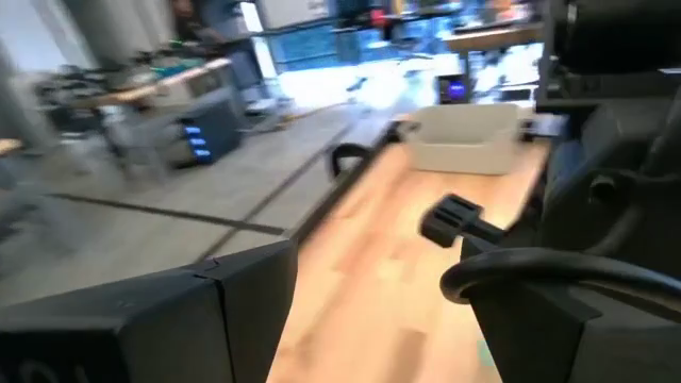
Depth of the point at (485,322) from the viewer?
~3.5 in

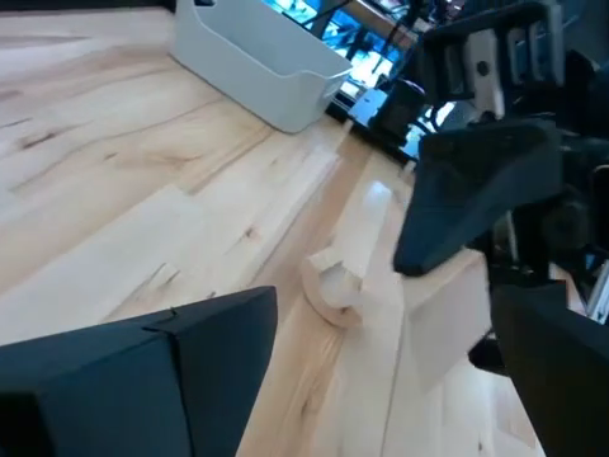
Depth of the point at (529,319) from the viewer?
~3.2 in

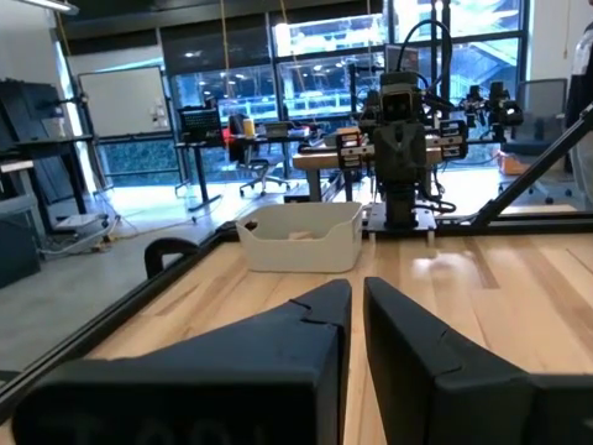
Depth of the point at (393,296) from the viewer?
~3.6 in

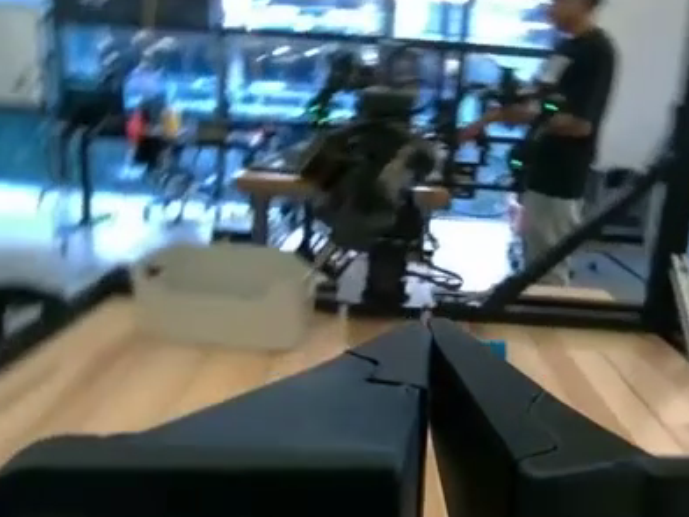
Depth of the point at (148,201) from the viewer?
~154.9 in

